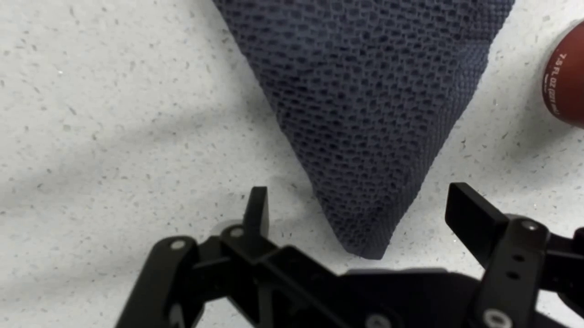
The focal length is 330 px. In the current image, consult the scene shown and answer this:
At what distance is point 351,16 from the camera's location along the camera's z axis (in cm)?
13.6

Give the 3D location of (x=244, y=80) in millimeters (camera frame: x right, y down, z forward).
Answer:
(-25, -39, 162)

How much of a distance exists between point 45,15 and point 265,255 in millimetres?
144

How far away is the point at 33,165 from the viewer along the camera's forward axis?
6.82 inches

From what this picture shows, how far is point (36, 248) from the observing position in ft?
0.641

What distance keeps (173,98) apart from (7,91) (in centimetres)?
7.6

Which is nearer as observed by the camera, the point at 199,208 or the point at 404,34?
the point at 404,34

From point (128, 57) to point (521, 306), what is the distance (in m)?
0.170

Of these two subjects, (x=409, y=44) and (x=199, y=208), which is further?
(x=199, y=208)

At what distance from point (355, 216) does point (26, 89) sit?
171mm

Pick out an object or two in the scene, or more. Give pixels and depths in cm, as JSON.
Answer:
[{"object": "dark blue-grey waffle cloth", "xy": [365, 100], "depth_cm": 14.4}]

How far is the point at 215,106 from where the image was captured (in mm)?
167

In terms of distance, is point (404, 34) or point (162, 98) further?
point (162, 98)

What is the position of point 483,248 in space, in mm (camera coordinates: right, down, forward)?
(73, 34, 130)

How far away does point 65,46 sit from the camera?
15.0 cm

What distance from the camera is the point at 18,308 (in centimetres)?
21.4

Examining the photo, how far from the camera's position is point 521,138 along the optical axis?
0.186 metres

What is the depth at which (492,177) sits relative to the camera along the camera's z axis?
0.195 meters
